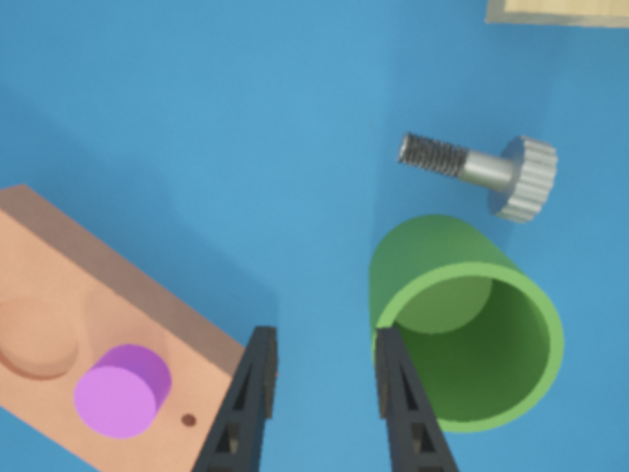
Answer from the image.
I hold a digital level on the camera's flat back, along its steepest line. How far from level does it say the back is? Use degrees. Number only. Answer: 16
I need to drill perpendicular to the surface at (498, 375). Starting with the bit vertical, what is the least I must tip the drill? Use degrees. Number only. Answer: 90
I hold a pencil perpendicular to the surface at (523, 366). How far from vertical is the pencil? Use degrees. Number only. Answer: 90
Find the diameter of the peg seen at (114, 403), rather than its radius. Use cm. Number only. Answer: 3
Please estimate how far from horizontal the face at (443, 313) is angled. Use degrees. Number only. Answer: 0
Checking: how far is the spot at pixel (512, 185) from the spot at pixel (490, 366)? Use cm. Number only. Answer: 6
